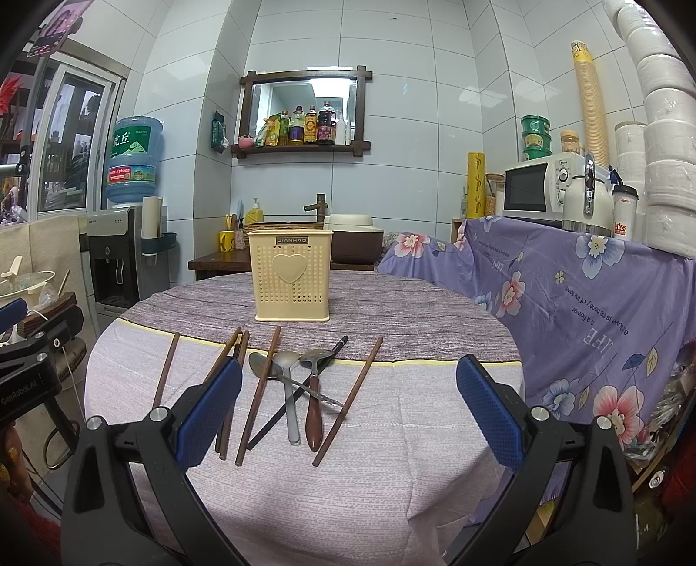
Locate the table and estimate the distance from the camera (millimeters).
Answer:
[392,457], 184 millimeters

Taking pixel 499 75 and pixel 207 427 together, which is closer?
pixel 207 427

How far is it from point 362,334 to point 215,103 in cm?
134.8

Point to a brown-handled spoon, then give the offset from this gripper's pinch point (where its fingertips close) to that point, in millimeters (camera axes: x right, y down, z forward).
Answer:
(312, 407), offset (-35, 85, 106)

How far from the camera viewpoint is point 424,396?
0.26 m

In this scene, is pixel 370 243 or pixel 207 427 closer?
pixel 207 427

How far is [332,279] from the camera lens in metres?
0.76

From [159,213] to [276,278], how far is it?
0.80 m

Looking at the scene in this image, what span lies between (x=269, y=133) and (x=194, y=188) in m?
0.52

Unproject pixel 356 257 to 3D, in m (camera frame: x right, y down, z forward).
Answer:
(0.031, -0.088, 1.014)

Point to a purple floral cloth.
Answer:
(587,314)

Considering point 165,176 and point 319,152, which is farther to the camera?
point 319,152

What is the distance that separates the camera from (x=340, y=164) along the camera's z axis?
1.38 m

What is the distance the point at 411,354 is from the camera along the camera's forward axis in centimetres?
35.9

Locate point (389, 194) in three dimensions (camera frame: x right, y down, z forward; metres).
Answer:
(0.226, -0.478, 1.420)

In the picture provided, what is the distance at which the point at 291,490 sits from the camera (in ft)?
0.48

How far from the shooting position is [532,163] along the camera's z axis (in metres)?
0.80

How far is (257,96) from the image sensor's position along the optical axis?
1.27 meters

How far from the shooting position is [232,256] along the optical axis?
1.14m

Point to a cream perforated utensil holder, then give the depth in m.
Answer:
[292, 275], 0.444 m

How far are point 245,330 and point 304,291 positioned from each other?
0.12m

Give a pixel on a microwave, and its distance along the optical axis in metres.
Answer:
(537, 185), 0.785 metres
